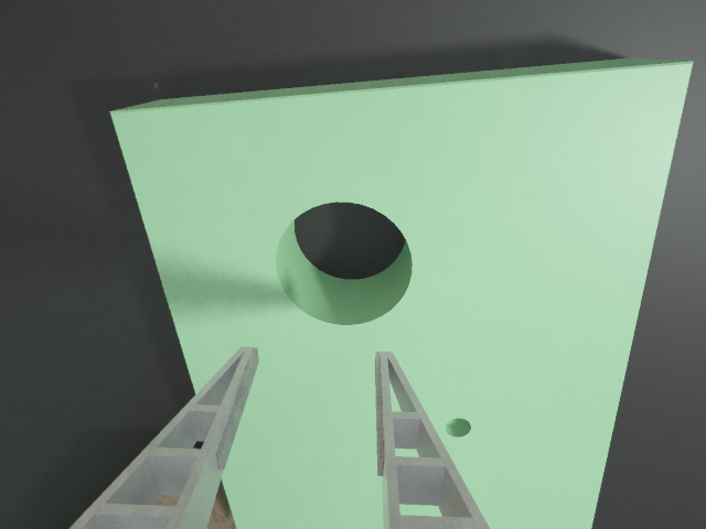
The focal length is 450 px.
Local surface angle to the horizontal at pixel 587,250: 0°
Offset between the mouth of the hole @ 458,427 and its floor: 5 mm
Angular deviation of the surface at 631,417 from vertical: 90°
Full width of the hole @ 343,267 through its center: 40 mm
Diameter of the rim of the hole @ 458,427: 9 mm
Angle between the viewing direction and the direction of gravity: 26°
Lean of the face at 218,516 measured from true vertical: 0°
